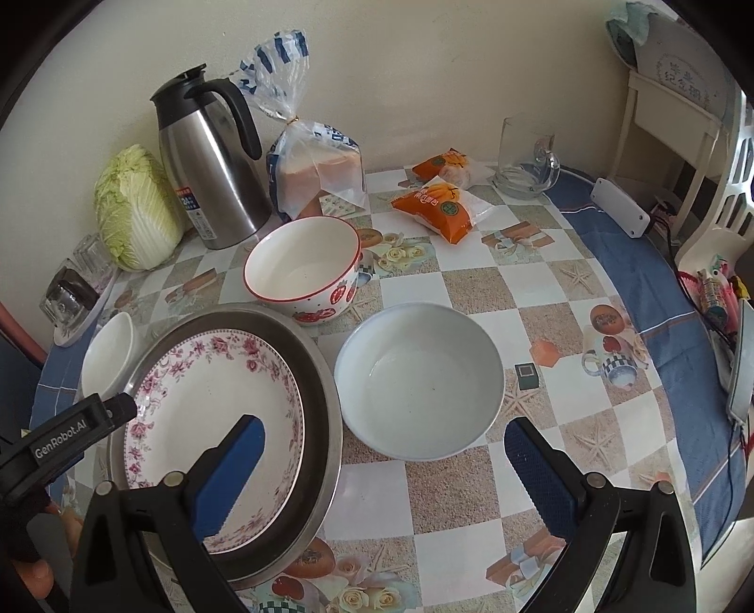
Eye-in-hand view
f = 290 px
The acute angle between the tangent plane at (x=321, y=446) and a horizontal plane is 13°.
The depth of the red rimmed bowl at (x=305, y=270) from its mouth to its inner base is 5.4 cm.
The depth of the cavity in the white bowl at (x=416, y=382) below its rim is 4.0 cm.
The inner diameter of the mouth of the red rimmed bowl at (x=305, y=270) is 10.7 cm.
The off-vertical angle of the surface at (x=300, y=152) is 51°.
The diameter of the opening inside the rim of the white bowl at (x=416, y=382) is 10.4 cm.
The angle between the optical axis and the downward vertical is 38°.
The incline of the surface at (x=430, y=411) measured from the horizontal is 5°.
